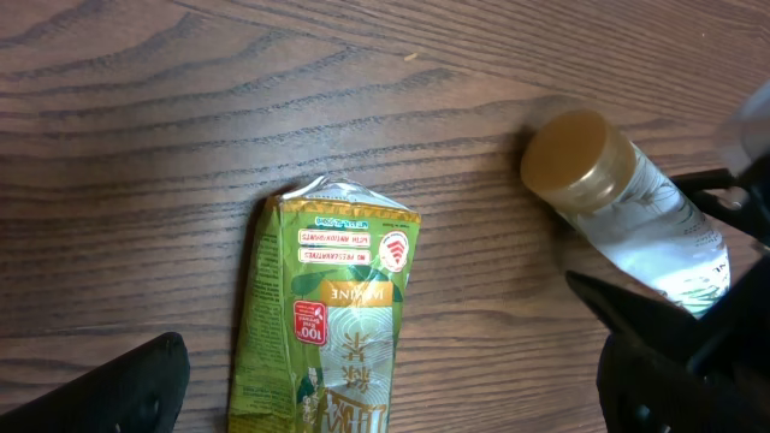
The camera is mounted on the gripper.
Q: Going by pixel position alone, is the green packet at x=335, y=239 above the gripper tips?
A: yes
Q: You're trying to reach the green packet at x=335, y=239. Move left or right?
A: left
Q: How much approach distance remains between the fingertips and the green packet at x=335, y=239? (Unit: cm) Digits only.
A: 4.4
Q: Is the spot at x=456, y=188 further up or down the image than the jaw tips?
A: up
